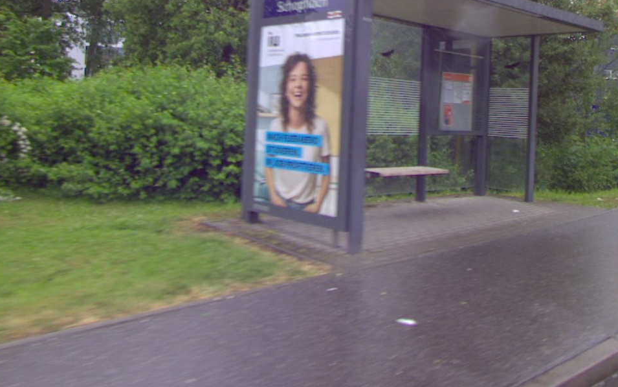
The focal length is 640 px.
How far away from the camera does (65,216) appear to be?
8503mm

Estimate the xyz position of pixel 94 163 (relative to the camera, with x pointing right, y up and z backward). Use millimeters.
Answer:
(-3708, 493, -11056)

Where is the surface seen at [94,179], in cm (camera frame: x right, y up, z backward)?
(-352, 22, -1049)

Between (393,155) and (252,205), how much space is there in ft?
14.9

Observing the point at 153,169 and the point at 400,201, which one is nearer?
the point at 400,201

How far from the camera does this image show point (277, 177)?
6382mm

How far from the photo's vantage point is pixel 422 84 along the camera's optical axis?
8.66 metres

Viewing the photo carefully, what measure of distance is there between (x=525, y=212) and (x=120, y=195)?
623 cm

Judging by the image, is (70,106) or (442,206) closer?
(442,206)

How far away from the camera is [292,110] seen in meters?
6.14

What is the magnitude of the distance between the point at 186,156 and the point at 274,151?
14.0 feet

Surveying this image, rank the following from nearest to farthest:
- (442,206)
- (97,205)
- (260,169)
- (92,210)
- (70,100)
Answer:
(260,169)
(442,206)
(92,210)
(97,205)
(70,100)

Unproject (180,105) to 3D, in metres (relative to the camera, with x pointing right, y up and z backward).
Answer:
(-2.18, 1.42, -10.70)

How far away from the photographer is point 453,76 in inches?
359

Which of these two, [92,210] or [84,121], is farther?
[84,121]

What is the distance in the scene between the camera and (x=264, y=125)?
648cm

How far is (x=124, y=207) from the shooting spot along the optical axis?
384 inches

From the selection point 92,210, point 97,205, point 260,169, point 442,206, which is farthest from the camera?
point 97,205

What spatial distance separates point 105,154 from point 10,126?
1.75 meters

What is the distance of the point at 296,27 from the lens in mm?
6083

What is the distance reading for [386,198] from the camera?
9099 millimetres

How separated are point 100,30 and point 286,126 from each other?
23.9 metres

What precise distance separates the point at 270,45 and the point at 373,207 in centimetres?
252
